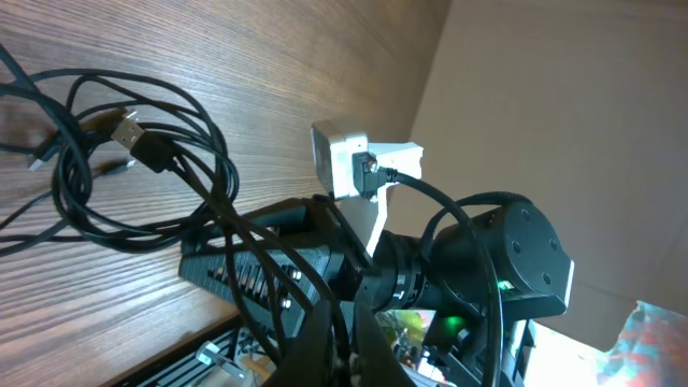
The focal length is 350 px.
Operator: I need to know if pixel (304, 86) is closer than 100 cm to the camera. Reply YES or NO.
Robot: YES.
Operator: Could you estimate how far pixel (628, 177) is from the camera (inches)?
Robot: 30.9 in.
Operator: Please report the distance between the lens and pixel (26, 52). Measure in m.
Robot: 0.228 m.
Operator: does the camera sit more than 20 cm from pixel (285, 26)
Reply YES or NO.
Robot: YES.
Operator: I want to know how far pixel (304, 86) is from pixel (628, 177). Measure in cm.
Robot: 76.9 cm.
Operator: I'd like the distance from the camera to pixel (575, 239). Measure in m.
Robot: 0.846 m.
